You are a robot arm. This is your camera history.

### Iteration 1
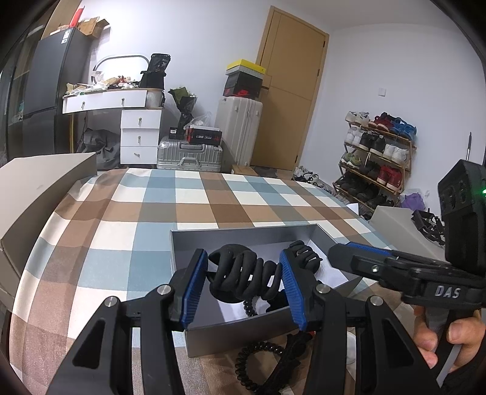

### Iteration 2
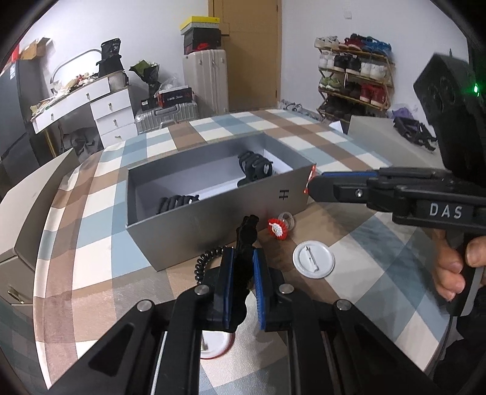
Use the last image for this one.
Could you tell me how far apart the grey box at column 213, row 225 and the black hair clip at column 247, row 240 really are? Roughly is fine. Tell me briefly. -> 35 millimeters or so.
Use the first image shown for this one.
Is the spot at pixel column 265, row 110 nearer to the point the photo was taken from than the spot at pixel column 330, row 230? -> no
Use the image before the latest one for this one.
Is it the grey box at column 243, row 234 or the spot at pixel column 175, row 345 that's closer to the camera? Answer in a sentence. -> It looks like the spot at pixel column 175, row 345 is nearer.
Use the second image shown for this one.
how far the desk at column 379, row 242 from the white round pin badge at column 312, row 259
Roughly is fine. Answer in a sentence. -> They're about 98 millimeters apart.
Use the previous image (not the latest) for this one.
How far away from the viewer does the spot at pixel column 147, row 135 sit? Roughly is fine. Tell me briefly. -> Estimated at 1284 millimeters.
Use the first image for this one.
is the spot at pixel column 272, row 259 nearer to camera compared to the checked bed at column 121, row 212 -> yes
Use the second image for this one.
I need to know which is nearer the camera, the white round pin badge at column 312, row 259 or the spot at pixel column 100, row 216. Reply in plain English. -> Going with the white round pin badge at column 312, row 259.
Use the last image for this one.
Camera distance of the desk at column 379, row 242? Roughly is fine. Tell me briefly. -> Depth: 177 millimeters.
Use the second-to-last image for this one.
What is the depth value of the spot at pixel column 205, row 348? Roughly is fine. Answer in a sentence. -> The spot at pixel column 205, row 348 sits about 110 millimeters away.
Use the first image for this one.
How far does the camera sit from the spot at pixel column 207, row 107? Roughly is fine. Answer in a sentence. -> It's roughly 1681 millimeters from the lens.
